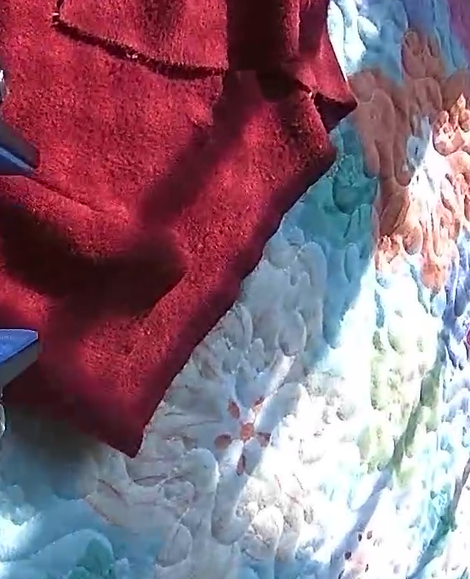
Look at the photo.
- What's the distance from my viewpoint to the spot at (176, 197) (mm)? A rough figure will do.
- Roughly 244 mm.
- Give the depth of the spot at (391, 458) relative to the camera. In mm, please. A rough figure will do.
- About 394 mm.
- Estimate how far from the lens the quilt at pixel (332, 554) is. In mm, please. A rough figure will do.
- Approximately 360 mm.
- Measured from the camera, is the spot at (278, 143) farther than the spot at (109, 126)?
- Yes.
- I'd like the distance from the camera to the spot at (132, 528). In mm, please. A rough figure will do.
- I'd estimate 252 mm.
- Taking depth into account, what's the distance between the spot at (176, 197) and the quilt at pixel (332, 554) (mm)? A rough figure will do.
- Around 244 mm, point to point.
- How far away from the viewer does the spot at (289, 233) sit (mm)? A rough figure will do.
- Somewhere near 305 mm.
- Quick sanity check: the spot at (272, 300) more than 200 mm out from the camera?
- Yes.
